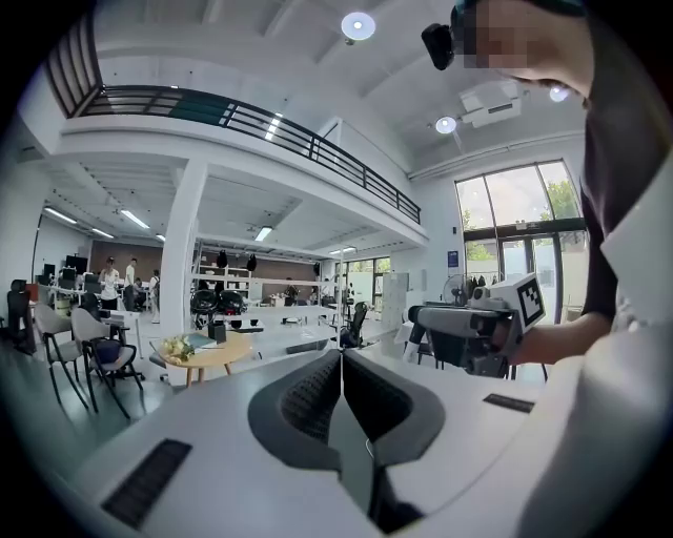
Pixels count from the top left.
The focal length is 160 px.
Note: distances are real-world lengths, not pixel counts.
The estimated distance from point (369, 302) to point (207, 191) is 6.06 meters.
The camera sees point (237, 233) at a depth of 3.95 meters.
The distance separating point (429, 323) and point (430, 287) is roughly 5.04 meters.
Point (430, 287) is at a depth of 4.43 meters.
In camera coordinates, point (429, 323) has a depth of 0.17 meters.
